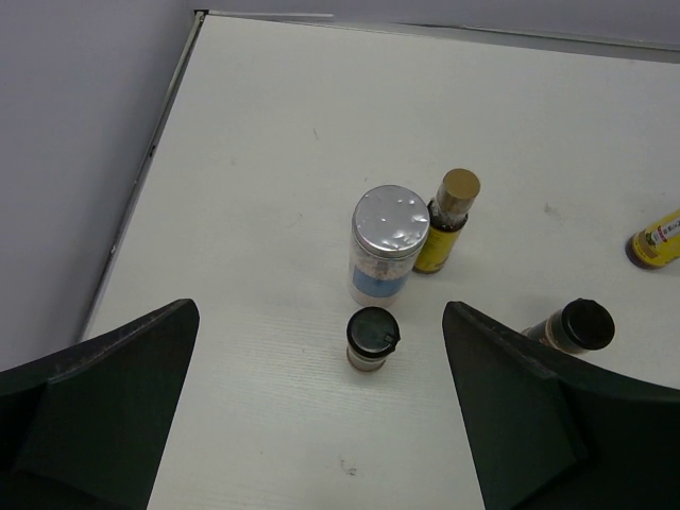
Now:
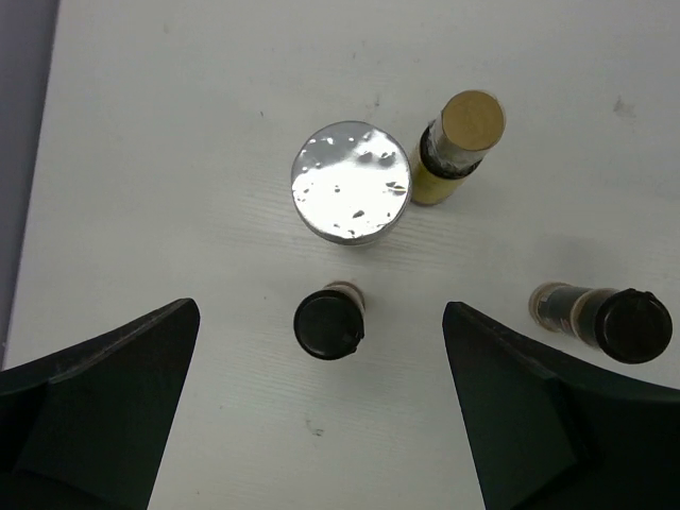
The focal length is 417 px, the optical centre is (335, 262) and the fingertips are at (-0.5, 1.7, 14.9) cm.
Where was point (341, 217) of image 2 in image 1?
[386, 238]
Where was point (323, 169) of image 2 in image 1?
[374, 209]
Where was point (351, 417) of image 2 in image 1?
[380, 454]
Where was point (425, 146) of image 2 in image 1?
[431, 211]
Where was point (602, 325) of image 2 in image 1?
[567, 323]
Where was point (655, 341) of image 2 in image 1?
[605, 332]
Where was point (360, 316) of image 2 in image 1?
[396, 323]
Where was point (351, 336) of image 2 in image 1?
[391, 337]
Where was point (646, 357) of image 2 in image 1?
[602, 344]
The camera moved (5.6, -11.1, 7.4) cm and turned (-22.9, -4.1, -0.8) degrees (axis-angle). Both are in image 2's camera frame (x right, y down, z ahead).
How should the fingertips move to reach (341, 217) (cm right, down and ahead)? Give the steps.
Same point in image 1: (386, 238)
Lens distortion: small
With the camera's turn undone = (386, 238) rotated by (22.9, 4.1, 0.8) degrees = (426, 56)
Parallax in y = 56 − 217 = -161 px
Pixels from centre = 56 − 262 = -206 px
Depth = (focal length × move down − pixels from centre × move ahead) / parallax = (417 × (-11.1) − (-206) × 7.4) / (-161) = (-4628.7 − (-1524.4)) / (-161) = -3104.3 / (-161) = 19.3 cm
Right of the camera = (x − centre x) × depth / focal length = (341 − 335) × 19.3 / 417 = 0.3 cm
Down from the camera = (y − centre y) × depth / focal length = (217 − 262) × 19.3 / 417 = -2.1 cm
Offset = (right, down, depth) − fingertips = (0.3, -2.1, 19.3) − (-0.5, 1.7, 14.9) = (0.8, -3.8, 4.4) cm
Would the fingertips close on that exact spot? no
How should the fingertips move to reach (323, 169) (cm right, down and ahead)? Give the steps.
Same point in image 1: (374, 209)
Lens distortion: small
With the camera's turn undone = (374, 209) rotated by (22.9, 4.1, 0.8) degrees = (415, 19)
Parallax in y = 19 − 169 = -150 px
Pixels from centre = 19 − 262 = -243 px
Depth = (focal length × move down − pixels from centre × move ahead) / parallax = (417 × (-11.1) − (-243) × 7.4) / (-150) = (-4628.7 − (-1798.2)) / (-150) = -2830.5 / (-150) = 18.9 cm
Right of the camera = (x − centre x) × depth / focal length = (323 − 335) × 18.9 / 417 = -0.5 cm
Down from the camera = (y − centre y) × depth / focal length = (169 − 262) × 18.9 / 417 = -4.2 cm
Offset = (right, down, depth) − fingertips = (-0.5, -4.2, 18.9) − (-0.5, 1.7, 14.9) = (0.0, -5.9, 4.0) cm
Would the fingertips close on that exact spot? no
